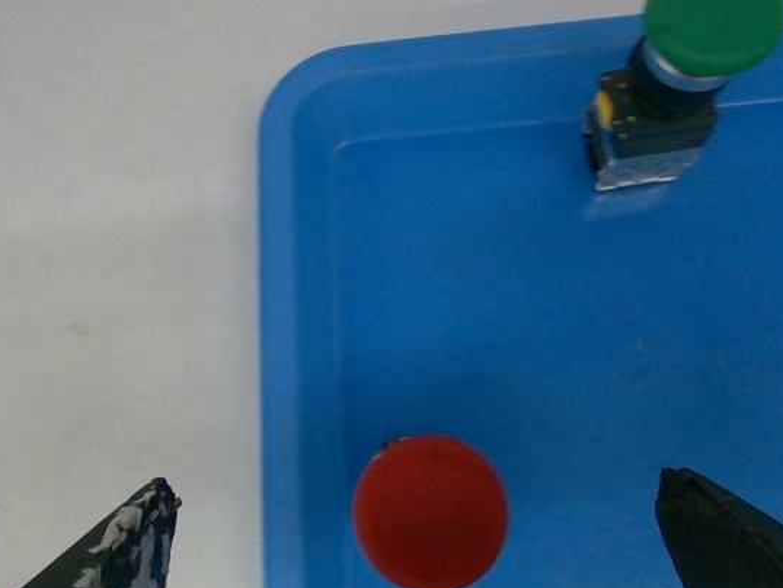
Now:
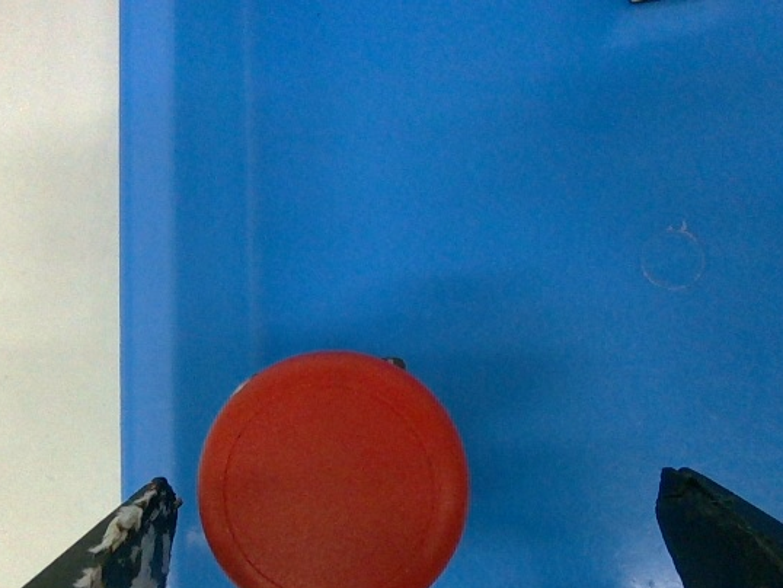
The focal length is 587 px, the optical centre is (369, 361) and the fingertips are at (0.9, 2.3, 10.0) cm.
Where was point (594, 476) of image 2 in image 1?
[586, 520]
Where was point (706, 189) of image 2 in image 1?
[652, 318]
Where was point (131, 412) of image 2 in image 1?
[270, 476]
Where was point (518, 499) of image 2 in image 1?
[532, 538]
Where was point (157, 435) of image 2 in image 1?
[286, 492]
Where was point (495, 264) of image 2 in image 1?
[512, 367]
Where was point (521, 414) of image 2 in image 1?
[534, 476]
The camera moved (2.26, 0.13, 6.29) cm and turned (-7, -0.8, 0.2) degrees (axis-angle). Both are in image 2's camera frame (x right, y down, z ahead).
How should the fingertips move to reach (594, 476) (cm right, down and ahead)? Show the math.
Match in image 1: (586, 520)
Lens distortion: small
Without the rotation = (586, 520) rotated by (7, 0.8, -0.2) degrees = (590, 445)
Disparity in y = 445 - 476 = -31 px
Pixels from centre = 445 - 361 = 84 px
Depth = (focal length * move down - pixels from centre * move ahead) / disparity = (587 * 0.13 - 84 * 6.29) / (-31) = (76.31 - 528.36) / (-31) = -452.05 / (-31) = 14.6 cm
Right of the camera = (x - centre x) * depth / focal length = (594 - 369) * 14.6 / 587 = 5.6 cm
Down from the camera = (y - centre y) * depth / focal length = (476 - 361) * 14.6 / 587 = 2.9 cm
From the fingertips = (right, down, depth) - fingertips = (5.6, 2.9, 14.6) - (0.9, 2.3, 10.0) = (4.7, 0.6, 4.6) cm
Between the fingers? no
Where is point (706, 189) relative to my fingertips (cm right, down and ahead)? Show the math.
Match in image 1: (652, 318)
Lens distortion: small
Without the rotation = (652, 318) rotated by (7, 0.8, -0.2) degrees = (667, 243)
Disparity in y = 243 - 189 = 54 px
Pixels from centre = 243 - 361 = -118 px
Depth = (focal length * move down - pixels from centre * move ahead) / disparity = (587 * 0.13 - (-118) * 6.29) / 54 = (76.31 - (-742.22)) / 54 = 818.53 / 54 = 15.2 cm
Right of the camera ≈ 8.9 cm
Down from the camera ≈ -4.5 cm
From the fingertips = (right, down, depth) - fingertips = (8.9, -4.5, 15.2) - (0.9, 2.3, 10.0) = (8.0, -6.8, 5.2) cm
Between the fingers? no
